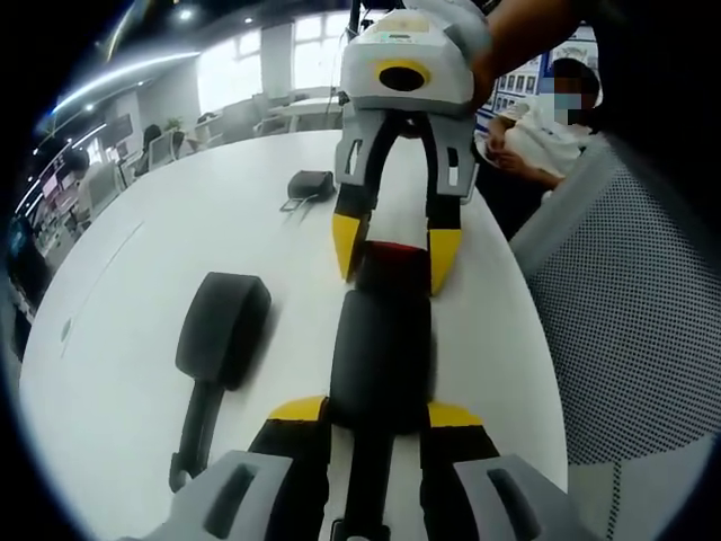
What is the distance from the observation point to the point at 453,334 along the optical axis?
0.156 m

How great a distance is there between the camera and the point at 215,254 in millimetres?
205

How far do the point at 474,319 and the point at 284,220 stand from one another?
21.2cm

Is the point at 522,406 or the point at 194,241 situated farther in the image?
the point at 194,241

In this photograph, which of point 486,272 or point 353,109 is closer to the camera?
point 353,109

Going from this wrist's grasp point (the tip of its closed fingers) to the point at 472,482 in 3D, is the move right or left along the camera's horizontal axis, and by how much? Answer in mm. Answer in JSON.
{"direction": "right", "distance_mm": 22}

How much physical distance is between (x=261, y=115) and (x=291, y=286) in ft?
9.268

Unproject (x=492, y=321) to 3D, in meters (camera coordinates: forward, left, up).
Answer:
(0.162, -0.091, -0.025)

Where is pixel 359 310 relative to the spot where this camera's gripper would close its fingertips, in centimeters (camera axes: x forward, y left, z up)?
(1.5, 1.0, 4.6)

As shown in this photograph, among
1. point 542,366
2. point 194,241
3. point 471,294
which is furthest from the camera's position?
point 194,241

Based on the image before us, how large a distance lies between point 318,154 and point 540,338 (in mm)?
445

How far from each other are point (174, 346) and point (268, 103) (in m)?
3.156

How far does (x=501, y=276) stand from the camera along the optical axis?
194mm

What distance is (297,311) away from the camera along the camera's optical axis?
0.540ft

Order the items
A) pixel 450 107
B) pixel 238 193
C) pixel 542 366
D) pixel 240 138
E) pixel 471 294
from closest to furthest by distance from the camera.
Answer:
pixel 450 107 → pixel 542 366 → pixel 471 294 → pixel 238 193 → pixel 240 138

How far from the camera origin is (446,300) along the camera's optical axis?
175 mm

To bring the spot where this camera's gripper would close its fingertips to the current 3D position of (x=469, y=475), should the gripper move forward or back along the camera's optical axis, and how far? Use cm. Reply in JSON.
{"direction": "back", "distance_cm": 7.0}

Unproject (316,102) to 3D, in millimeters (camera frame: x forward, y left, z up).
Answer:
(1613, 503, 1668)

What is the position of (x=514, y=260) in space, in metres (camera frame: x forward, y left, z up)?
(0.209, -0.143, 0.028)

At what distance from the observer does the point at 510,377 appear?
0.436ft

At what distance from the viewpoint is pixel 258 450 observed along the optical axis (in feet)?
0.197

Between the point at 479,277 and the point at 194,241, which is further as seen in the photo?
the point at 194,241

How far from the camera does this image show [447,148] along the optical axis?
134 mm

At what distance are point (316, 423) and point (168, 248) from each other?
0.285 metres

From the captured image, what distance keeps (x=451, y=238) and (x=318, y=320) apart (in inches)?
4.18

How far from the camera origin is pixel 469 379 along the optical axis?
0.134 m

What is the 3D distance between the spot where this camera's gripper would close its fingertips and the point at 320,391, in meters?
0.036
